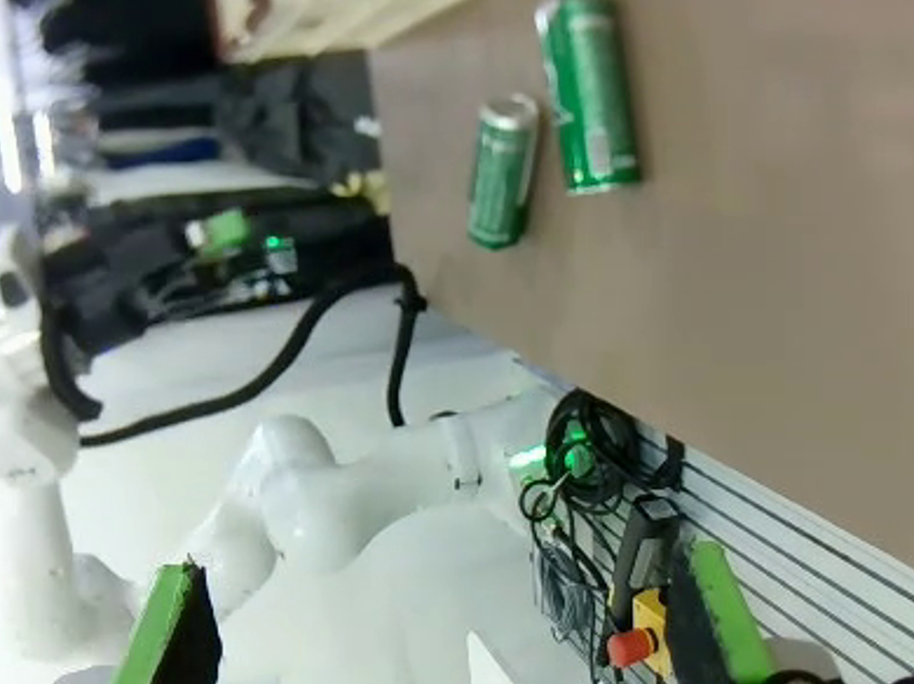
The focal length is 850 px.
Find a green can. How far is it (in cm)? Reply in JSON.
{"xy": [584, 69], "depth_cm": 52.3}
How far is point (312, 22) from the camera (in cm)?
76.1
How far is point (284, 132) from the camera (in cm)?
157.6
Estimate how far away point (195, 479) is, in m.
1.774
